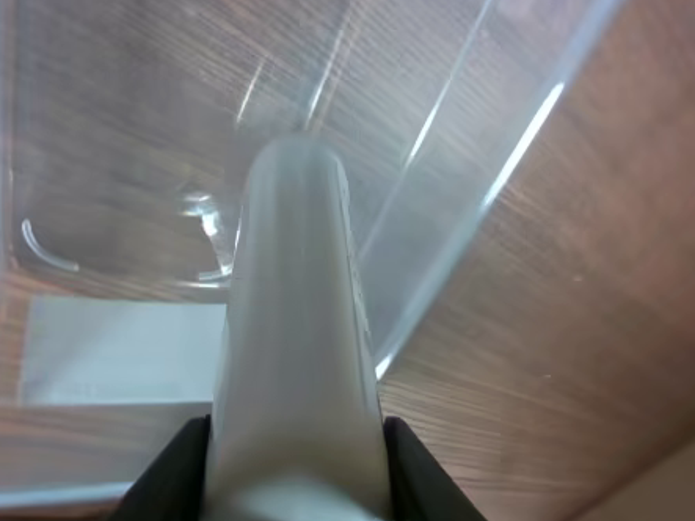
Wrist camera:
[request] how far is the point at <446, 303> from the point at <176, 225> in real life
[reply] I'd say 181 mm.
[request] Determine the distance from the point at <531, 145> to the point at <374, 485>.
[reply] I'd say 236 mm.
[request] Farther one, the point at <189, 162> or the point at <446, 303>?
[reply] The point at <446, 303> is more distant.
[request] What distance is the point at <553, 178> from the camera at?
[reply] 290 mm or so.
[request] Tell me which of the point at <515, 424> and the point at <531, 145> sits nearer to the lens.
[reply] The point at <531, 145> is in front.
[request] Which is nearer to the camera, would you say: the point at <176, 225> or the point at <374, 485>?
[reply] The point at <374, 485> is closest.
